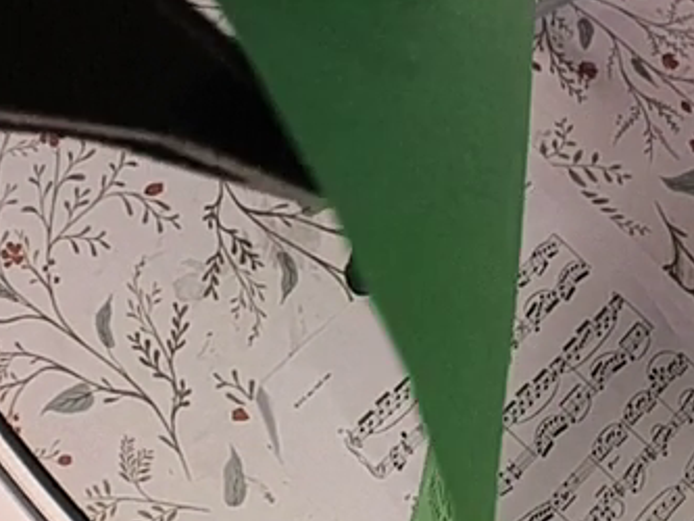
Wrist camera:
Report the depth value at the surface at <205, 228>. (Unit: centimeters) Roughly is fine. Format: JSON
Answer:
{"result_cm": 38}
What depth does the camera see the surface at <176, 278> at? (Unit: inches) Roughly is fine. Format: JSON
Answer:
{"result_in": 15}
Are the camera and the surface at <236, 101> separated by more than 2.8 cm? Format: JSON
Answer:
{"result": true}
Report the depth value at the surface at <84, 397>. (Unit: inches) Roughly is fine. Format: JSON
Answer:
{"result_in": 14}
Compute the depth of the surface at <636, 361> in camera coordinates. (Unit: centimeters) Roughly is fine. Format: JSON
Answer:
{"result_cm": 34}
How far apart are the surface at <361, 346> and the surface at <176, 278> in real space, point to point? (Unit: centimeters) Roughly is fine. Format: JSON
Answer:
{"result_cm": 11}
